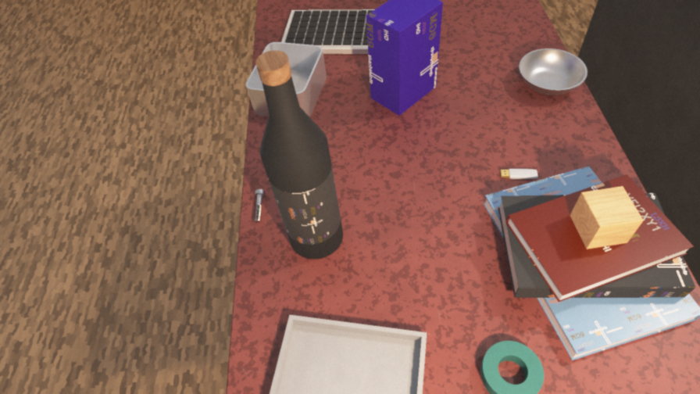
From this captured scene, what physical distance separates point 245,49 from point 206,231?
1.10 metres

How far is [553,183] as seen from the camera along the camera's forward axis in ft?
2.22

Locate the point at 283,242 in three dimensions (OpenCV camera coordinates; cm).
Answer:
(-9.3, 6.4, 67.7)

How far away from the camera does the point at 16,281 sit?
1.74 meters

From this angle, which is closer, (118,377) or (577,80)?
(577,80)

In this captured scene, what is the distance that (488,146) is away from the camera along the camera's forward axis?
0.75m

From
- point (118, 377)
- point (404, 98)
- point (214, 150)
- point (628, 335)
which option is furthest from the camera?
point (214, 150)

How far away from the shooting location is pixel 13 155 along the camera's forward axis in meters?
2.13

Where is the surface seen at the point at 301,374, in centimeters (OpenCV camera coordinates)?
(-5.7, 20.8, 56.3)

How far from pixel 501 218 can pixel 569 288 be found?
13.8 centimetres

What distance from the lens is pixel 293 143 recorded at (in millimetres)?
493

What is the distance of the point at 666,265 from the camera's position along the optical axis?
561 millimetres

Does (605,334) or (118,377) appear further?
(118,377)

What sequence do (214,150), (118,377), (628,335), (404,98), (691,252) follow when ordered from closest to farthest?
(628,335), (404,98), (691,252), (118,377), (214,150)

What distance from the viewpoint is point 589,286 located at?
1.783ft

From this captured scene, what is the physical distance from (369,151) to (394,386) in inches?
14.32

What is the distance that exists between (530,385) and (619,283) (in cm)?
15.9

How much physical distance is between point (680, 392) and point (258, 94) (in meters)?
0.69

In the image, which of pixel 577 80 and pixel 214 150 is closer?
pixel 577 80

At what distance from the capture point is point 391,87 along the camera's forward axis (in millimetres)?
776

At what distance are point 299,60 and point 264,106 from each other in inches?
5.01

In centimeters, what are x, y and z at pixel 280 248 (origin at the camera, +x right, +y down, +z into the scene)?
(-9.7, 7.3, 67.2)

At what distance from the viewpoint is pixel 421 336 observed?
0.56 metres
